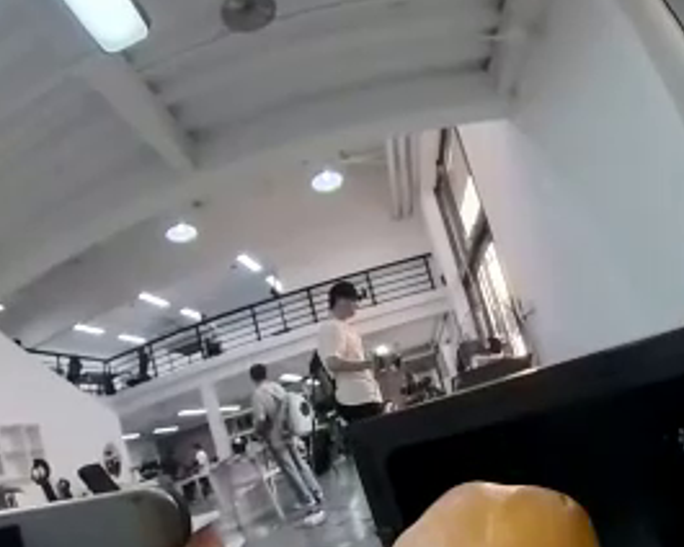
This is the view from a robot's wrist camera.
Point (576, 194) and point (674, 52): which one is nearer to the camera? Point (674, 52).
Is point (579, 60) more remote from the camera than point (545, 207)? Yes or no? No.
From this vantage point, how far off is point (563, 228) (cm)? No need to be exact. Don't use digits. Two hundred thirteen centimetres.
How far are point (579, 60) and point (545, 207) from each other (cm)? No need to be exact. Don't use digits. Ninety-eight centimetres.
What's the camera's distance to point (189, 107) (cm)? No need to be exact. Don't use digits. Two hundred forty-three centimetres.
how far is it point (321, 127) to point (576, 194)
Report lengths in cm. No need to be exact. Don't use digits. One hundred fifty-six centimetres.
How far into the scene is point (321, 127), counting from the camera (cm)? No need to be exact. Don't use digits. Two hundred fifty-five centimetres.
